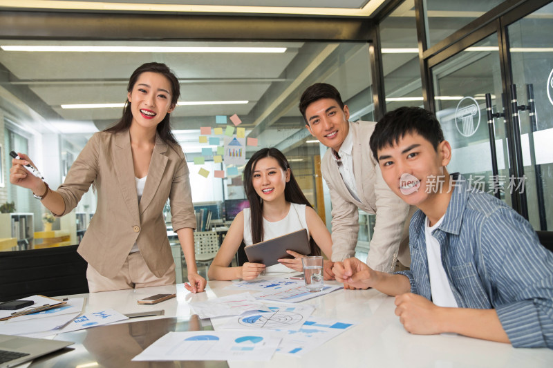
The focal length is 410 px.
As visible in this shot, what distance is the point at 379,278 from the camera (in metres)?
1.24

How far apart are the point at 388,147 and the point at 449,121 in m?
2.16

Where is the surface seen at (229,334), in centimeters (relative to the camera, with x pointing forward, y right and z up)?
(98, -11, -36)

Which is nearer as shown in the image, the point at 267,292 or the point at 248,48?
the point at 267,292

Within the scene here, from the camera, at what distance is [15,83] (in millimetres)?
3400

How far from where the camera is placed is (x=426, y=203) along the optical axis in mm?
1120

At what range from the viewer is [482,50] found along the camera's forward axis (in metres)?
2.76

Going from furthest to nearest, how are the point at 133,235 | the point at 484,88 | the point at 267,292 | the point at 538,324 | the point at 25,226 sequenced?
the point at 25,226, the point at 484,88, the point at 133,235, the point at 267,292, the point at 538,324

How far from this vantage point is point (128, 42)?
354cm

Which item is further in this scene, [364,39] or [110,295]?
[364,39]

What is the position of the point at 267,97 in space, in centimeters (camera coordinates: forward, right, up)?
(394, -8, 83)

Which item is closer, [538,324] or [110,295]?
[538,324]

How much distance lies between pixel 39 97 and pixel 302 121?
231 cm

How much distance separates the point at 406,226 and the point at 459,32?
1.80m

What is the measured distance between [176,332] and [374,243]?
2.66 feet

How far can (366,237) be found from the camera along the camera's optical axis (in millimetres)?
5605

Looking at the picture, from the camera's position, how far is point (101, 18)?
3402 mm

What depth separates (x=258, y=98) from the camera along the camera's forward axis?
3.91 metres

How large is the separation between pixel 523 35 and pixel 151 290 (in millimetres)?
2483

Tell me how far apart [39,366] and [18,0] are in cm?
337

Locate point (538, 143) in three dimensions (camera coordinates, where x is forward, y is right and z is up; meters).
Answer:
(2.38, 1.51, 0.23)

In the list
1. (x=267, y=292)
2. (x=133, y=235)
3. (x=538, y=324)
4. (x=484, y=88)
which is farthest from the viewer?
(x=484, y=88)

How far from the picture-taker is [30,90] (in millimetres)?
3443
